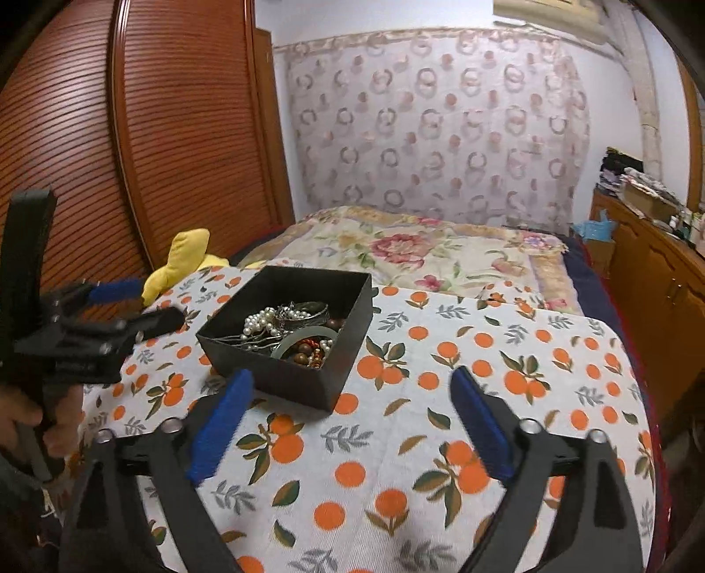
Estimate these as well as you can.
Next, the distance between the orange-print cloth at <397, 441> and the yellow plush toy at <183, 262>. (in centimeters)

I get 61.6 centimeters.

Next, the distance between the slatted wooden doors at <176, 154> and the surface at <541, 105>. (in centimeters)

I get 211.2 centimeters.

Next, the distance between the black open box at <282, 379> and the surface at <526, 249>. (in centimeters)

I get 117.3 centimeters.

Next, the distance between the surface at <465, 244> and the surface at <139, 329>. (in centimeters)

I get 115.8 centimeters.

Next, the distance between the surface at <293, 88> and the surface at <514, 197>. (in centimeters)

I get 192.4 centimeters.

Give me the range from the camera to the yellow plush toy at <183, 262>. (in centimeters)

I'd say 56.6 centimeters.

